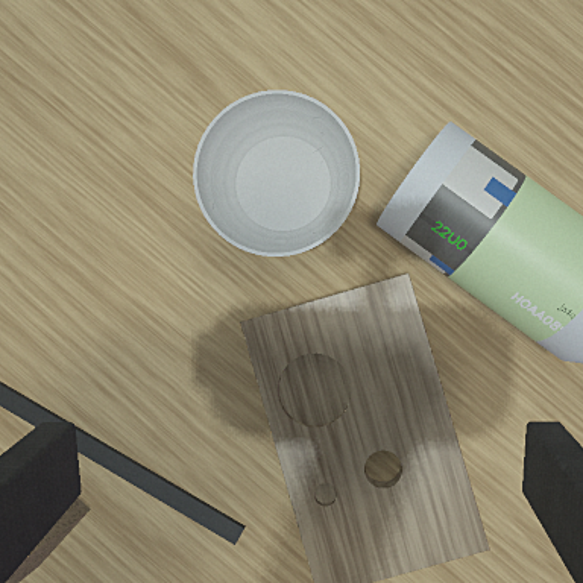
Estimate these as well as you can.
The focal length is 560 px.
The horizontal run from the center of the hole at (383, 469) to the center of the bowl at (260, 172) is 16.6 centimeters.
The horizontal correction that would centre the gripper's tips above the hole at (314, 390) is 1.5 centimeters.
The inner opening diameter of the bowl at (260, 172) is 8.2 centimeters.
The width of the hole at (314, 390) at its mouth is 4.0 centimeters.
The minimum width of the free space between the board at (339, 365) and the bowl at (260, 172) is 2.9 centimeters.
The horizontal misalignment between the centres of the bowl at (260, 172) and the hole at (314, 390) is 11.5 centimeters.
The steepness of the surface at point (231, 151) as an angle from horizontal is 50 deg.
